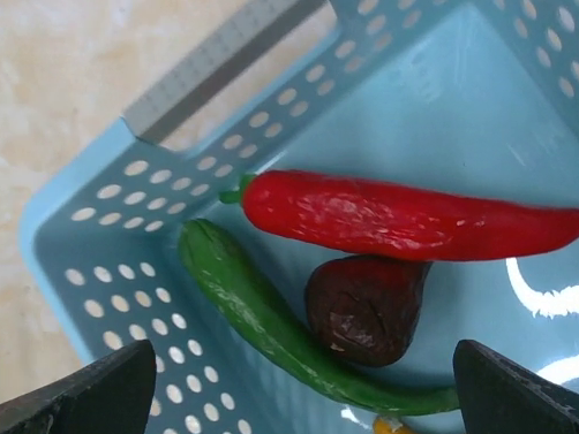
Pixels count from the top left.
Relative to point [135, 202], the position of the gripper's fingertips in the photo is lower.
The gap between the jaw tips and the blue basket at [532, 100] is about 6.0 inches.
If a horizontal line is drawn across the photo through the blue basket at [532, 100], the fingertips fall below it.
